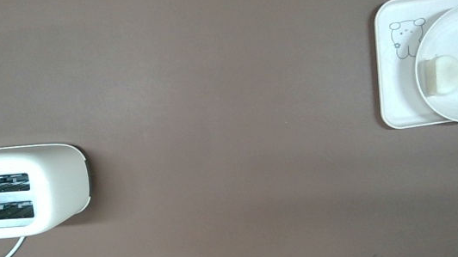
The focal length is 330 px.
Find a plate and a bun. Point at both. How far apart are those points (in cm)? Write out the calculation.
Plate: at (451, 93), depth ~ 58.9 cm
Bun: at (442, 75), depth ~ 58.4 cm
Difference across the image ~ 3.6 cm
Depth difference = 58.9 - 58.4 = 0.5 cm
Straight-line distance = sqrt(difference across the image**2 + depth difference**2) = sqrt(3.6**2 + 0.5**2) = 3.6 cm
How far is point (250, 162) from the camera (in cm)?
62.7
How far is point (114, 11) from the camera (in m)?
0.598
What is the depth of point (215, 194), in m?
0.639
